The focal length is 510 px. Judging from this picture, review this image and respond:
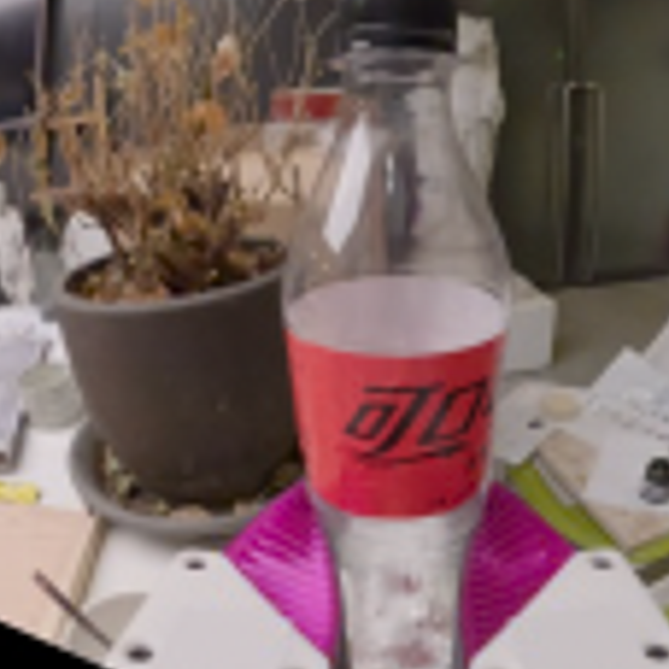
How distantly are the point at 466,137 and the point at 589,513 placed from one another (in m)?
1.68

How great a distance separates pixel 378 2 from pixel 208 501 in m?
0.41

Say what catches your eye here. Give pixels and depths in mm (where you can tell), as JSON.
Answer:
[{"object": "clear plastic bottle", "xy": [396, 302]}, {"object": "dry brown plant", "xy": [167, 284], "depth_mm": 385}]

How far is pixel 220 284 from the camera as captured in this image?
40.7 cm

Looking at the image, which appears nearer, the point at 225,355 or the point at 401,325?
the point at 401,325

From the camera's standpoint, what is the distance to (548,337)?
6.782ft

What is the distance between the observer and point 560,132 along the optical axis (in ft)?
8.88

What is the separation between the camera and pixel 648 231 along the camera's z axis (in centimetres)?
304.6

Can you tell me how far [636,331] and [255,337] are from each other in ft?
8.56

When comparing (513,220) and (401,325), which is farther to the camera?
(513,220)

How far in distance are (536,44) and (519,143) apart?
2.063ft

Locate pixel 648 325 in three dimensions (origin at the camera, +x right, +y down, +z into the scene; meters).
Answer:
(1.714, -0.012, 2.449)

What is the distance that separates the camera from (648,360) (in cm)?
101.1

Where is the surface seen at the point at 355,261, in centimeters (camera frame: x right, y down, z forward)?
(0.3, -1.3, 8.9)

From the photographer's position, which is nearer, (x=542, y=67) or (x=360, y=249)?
(x=360, y=249)

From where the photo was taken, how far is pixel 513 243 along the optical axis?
2.96 metres

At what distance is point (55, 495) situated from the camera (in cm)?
43.8

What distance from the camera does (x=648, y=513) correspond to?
0.67 metres
